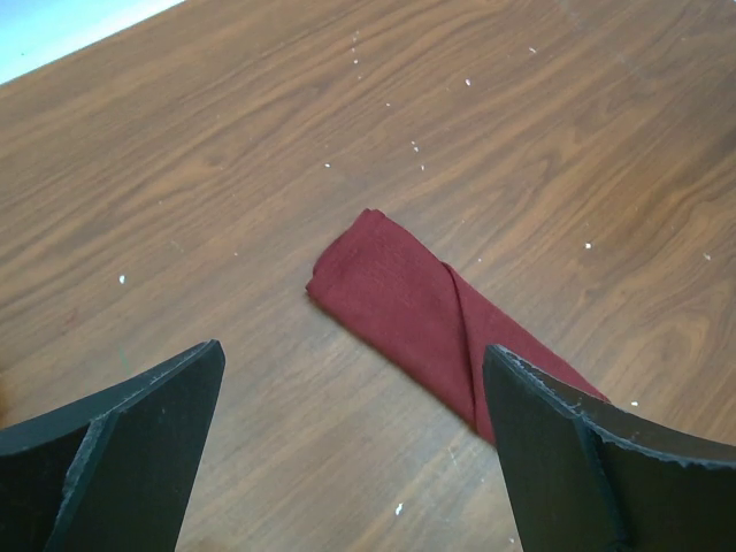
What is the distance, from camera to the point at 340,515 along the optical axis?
321 millimetres

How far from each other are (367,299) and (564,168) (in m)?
0.23

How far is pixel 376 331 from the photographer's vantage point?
1.126 ft

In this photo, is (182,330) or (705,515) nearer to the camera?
(705,515)

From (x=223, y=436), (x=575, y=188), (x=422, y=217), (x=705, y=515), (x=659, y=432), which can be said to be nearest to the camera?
(x=705, y=515)

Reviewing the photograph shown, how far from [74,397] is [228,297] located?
12.8 cm

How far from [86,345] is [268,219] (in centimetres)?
16.6

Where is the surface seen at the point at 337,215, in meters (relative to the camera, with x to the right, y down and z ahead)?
(-0.032, -0.055, 0.383)

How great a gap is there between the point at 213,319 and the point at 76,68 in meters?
0.26

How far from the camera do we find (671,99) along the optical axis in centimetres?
46.5

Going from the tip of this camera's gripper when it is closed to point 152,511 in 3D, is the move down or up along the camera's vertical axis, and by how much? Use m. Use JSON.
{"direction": "down", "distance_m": 0.029}

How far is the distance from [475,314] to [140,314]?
0.842ft

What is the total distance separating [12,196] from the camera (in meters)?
0.35

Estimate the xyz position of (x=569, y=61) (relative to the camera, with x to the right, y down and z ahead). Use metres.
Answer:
(0.202, -0.227, 0.461)

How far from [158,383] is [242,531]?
0.26m

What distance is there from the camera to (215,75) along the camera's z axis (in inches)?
15.93

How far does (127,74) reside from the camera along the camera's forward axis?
1.292ft

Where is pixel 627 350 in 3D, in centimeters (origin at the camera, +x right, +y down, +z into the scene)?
(21.7, 6.1, 38.4)

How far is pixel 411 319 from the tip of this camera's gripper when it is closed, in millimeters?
204

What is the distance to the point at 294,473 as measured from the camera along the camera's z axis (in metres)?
0.33

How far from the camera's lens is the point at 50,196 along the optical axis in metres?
0.36

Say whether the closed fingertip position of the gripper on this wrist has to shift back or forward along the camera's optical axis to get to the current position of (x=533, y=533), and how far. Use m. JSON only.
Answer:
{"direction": "back", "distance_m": 0.046}

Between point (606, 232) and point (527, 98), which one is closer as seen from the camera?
point (606, 232)

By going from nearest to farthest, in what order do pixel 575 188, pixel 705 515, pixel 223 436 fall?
pixel 705 515, pixel 223 436, pixel 575 188

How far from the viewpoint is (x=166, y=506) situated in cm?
10.8

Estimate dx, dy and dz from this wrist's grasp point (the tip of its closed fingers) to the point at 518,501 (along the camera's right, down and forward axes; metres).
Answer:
(0.044, 0.031, -0.037)

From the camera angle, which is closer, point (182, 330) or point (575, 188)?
point (182, 330)
